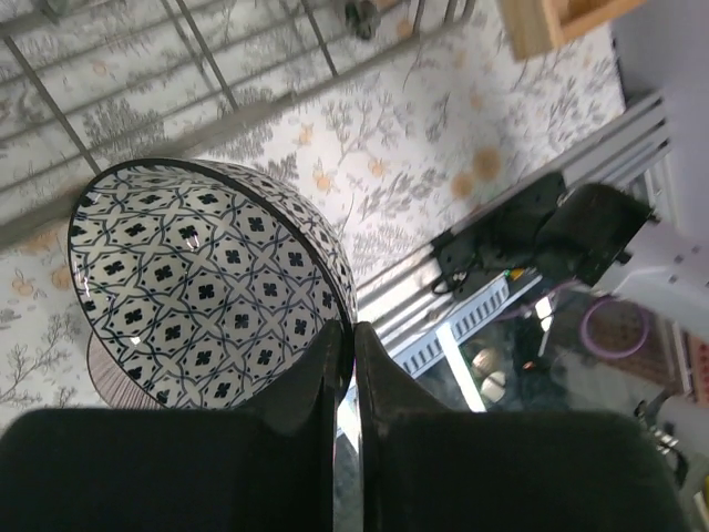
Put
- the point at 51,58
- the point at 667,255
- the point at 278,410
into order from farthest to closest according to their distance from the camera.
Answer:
the point at 667,255 > the point at 51,58 > the point at 278,410

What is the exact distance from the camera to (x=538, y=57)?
48.5 centimetres

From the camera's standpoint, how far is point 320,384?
8.9cm

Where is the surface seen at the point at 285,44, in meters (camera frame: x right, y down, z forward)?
(-0.061, -0.194, 0.366)

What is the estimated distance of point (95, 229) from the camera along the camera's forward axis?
158mm

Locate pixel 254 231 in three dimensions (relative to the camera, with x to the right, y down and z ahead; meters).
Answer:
(-0.042, -0.017, 0.174)

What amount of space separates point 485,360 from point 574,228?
21.6cm

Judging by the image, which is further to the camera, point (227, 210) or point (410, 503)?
point (227, 210)

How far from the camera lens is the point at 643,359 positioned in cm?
76.7

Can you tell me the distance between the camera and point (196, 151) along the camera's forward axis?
0.351m

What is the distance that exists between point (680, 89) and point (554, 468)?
0.721m

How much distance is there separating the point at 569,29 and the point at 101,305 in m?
0.488

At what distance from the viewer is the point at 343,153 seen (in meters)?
0.405

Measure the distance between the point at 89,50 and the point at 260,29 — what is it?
130 millimetres

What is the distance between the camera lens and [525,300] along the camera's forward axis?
0.541 m

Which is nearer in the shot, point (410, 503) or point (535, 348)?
point (410, 503)

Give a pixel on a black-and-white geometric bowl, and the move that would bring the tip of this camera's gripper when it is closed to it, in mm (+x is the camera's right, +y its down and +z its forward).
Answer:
(201, 283), offset (-64, -14, 38)

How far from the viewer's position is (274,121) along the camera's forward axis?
0.374m
